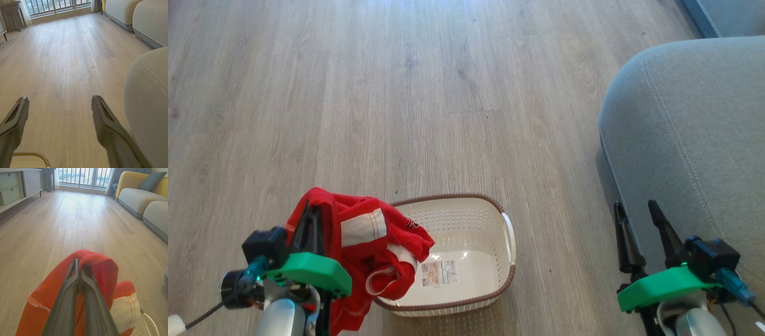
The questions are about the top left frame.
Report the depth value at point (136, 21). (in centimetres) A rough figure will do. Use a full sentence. Relative to the camera, point (136, 21) sits at a depth of 150 cm.
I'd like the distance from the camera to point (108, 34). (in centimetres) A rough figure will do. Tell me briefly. The camera sees point (108, 34) at a depth of 190 cm.
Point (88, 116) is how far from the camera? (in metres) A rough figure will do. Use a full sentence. From where the picture was taken, point (88, 116) is about 0.80 m away.
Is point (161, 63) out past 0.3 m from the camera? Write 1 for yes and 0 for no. 1
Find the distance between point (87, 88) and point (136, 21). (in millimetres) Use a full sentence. Measured in 3D, the distance from point (87, 88) to point (136, 21) is 899 mm.
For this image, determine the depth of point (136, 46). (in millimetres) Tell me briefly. Point (136, 46) lies at roughly 1455 mm from the camera.
